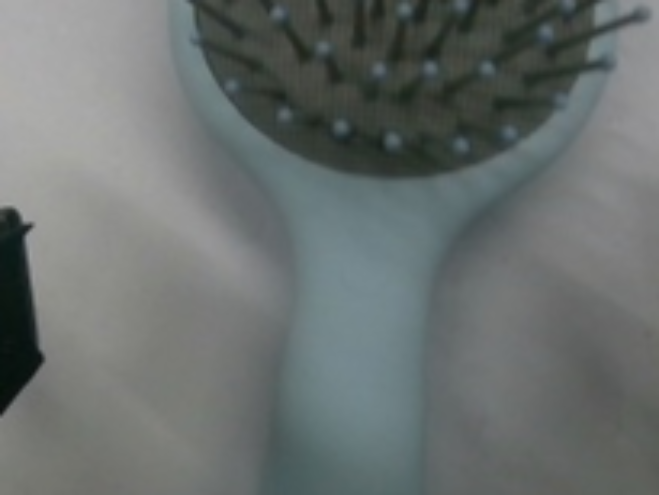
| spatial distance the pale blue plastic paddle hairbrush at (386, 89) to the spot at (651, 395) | 7 cm. |
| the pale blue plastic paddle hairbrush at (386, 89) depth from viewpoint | 10 cm. |
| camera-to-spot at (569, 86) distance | 10 cm. |
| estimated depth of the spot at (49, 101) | 12 cm. |
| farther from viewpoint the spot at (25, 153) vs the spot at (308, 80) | The spot at (25, 153). |
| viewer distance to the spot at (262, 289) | 11 cm. |
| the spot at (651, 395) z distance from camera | 11 cm. |
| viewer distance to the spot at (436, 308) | 11 cm. |
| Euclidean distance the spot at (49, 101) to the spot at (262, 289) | 5 cm. |
